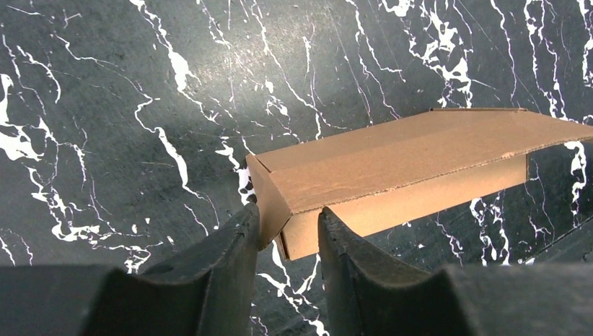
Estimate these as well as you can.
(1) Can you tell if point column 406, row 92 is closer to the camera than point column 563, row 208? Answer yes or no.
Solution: yes
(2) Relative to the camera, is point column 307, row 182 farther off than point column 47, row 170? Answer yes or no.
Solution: no
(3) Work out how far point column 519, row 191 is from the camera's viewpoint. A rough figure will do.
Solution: about 34 cm
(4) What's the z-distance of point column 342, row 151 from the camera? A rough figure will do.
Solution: about 20 cm
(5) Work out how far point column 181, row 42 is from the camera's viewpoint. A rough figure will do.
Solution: about 23 cm
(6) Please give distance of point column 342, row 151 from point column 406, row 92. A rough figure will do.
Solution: about 12 cm
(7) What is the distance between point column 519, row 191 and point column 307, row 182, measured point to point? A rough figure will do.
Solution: about 31 cm
